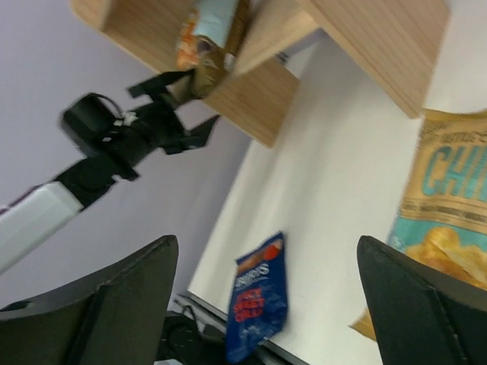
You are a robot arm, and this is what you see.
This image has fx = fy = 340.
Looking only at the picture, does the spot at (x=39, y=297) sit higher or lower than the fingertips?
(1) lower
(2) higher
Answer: 1
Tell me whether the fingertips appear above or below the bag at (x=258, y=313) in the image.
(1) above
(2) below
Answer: 1
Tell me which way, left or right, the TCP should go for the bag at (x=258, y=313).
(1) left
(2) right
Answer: 1
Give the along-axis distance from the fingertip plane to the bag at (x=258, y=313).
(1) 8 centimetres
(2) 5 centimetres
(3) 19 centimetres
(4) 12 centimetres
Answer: 4
